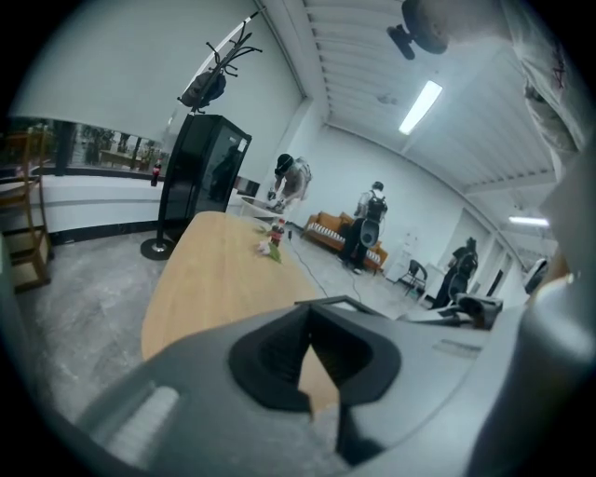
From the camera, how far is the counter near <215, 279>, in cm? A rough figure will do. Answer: 35 cm
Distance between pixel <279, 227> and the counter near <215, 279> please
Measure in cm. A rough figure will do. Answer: 38 cm
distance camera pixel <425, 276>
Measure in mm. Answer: 2396 mm
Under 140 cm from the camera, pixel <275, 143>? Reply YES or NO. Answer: NO
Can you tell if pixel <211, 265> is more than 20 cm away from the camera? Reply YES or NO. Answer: YES
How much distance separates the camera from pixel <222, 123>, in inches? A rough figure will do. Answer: 30 in
